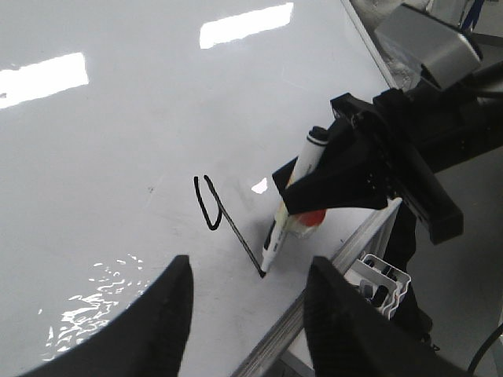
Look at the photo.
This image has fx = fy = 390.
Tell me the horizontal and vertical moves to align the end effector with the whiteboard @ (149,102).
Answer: 3.1 inches to the left, then 0.6 inches up
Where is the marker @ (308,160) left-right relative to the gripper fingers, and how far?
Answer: 1.7 inches to the right
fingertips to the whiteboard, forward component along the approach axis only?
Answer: 8.4 inches
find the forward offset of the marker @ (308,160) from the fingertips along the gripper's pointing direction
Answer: 6.7 inches
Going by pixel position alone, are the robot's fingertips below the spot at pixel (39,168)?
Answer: yes
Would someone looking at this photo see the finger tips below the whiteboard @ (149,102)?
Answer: yes
